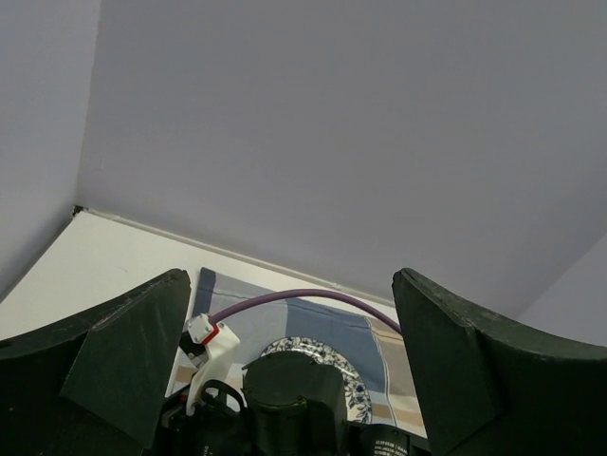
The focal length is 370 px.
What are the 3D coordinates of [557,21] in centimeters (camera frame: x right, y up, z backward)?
(44.0, 37.1, -64.4)

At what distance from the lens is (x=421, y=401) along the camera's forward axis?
119 mm

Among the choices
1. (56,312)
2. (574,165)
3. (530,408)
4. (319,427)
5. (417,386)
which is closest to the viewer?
(530,408)

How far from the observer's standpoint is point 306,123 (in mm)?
721

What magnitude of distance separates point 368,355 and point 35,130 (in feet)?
2.265

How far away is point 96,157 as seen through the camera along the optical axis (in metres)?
0.732

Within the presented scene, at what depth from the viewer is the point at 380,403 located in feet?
2.220

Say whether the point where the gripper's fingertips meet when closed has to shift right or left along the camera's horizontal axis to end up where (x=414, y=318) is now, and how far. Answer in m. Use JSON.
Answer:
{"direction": "right", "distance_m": 0.043}

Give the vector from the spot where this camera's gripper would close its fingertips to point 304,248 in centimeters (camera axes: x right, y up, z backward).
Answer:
(0.3, -1.9, -73.7)

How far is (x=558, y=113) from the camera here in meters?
0.738

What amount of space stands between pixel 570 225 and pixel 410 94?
0.545 metres

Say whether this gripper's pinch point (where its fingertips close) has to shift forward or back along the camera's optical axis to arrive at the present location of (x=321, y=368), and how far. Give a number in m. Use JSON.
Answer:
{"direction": "forward", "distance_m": 0.112}

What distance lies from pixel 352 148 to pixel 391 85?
13.9 cm

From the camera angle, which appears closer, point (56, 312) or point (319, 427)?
point (319, 427)

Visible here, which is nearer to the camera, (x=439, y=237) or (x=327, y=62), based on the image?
(x=327, y=62)

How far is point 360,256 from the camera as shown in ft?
2.984

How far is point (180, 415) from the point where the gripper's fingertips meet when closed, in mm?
207

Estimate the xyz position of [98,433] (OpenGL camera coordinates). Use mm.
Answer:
(-48, -47, -86)

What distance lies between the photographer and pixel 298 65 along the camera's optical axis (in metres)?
0.661

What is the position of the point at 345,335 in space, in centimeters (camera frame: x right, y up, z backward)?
(8.3, -21.4, -77.5)

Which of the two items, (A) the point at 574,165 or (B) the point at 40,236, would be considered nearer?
(B) the point at 40,236

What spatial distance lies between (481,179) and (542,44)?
27.0 cm

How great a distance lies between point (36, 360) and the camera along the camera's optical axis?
66 millimetres

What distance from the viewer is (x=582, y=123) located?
75.2cm

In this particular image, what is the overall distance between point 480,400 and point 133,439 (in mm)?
91

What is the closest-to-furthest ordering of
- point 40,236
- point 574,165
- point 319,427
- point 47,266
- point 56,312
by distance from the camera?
point 319,427, point 56,312, point 47,266, point 40,236, point 574,165
